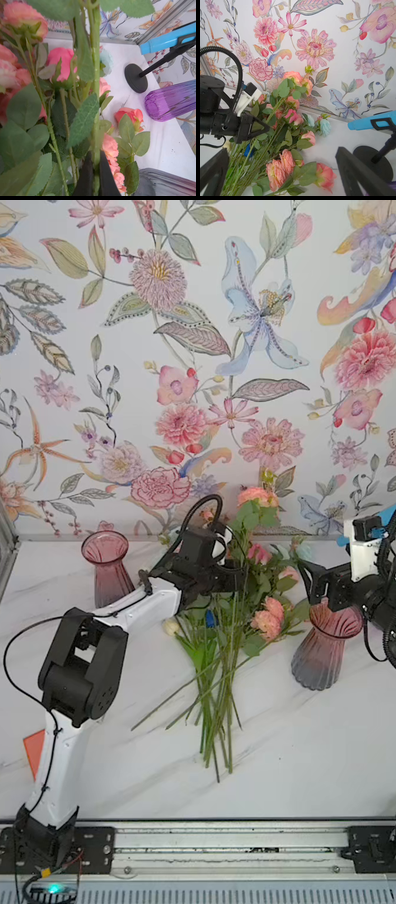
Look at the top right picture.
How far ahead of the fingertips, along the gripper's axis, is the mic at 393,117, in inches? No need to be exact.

6 in.

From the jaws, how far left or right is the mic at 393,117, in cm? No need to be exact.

27 cm to the right.

